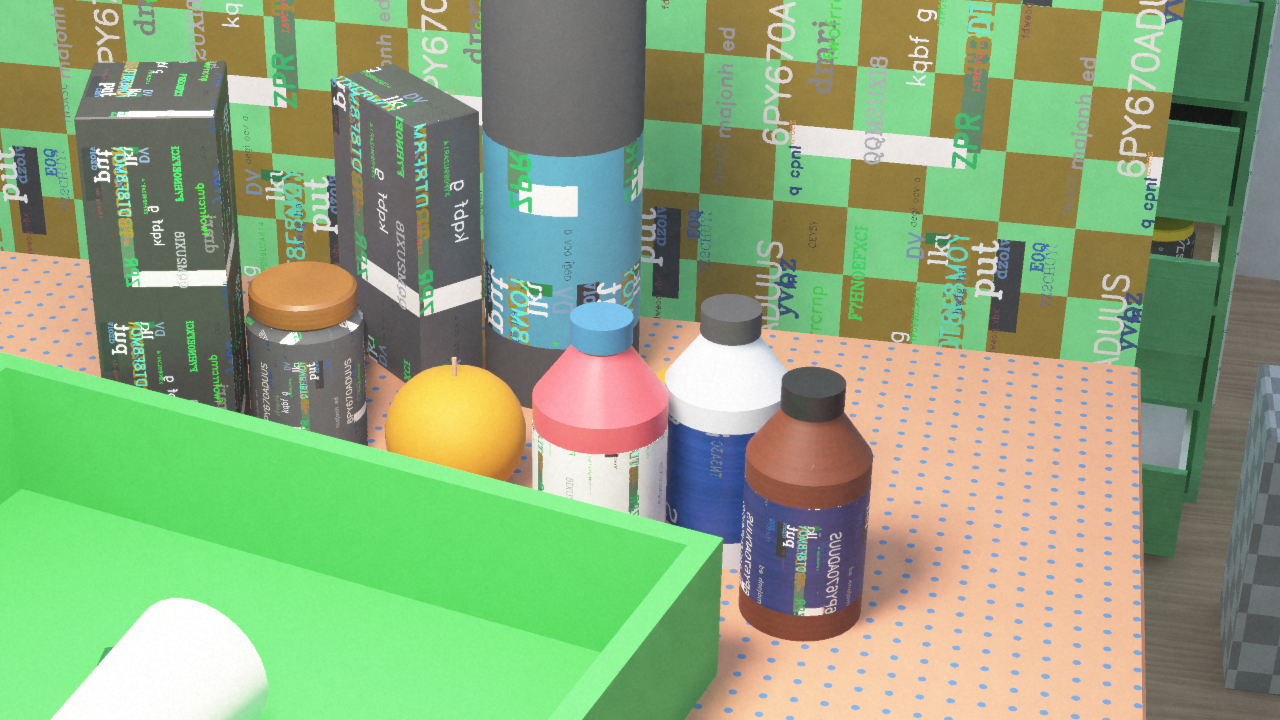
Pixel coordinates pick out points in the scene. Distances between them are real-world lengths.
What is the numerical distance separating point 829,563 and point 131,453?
356mm

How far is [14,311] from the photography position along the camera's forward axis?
4.511 feet

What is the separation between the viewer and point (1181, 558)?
2.770 metres

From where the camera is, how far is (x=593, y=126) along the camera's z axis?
1202mm

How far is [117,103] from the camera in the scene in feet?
3.621

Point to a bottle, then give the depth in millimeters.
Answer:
(718, 418), 1104 millimeters

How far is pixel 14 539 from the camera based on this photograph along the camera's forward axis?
1.150 metres

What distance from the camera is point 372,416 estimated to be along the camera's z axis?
4.174 ft

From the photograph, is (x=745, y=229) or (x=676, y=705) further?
(x=745, y=229)

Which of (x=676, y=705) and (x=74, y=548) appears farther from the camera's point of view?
(x=74, y=548)

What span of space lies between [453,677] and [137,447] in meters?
0.214

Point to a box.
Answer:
(410, 217)

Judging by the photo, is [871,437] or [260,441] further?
[871,437]

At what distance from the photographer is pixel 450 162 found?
1.239m

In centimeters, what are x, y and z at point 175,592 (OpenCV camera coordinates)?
(-22.6, 11.3, 111.2)

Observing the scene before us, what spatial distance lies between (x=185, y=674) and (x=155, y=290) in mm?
248

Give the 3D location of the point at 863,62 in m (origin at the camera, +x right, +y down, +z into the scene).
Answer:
(0.146, -0.195, 1.496)

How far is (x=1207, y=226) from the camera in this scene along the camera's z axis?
2.777m

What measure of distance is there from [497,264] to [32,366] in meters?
0.255
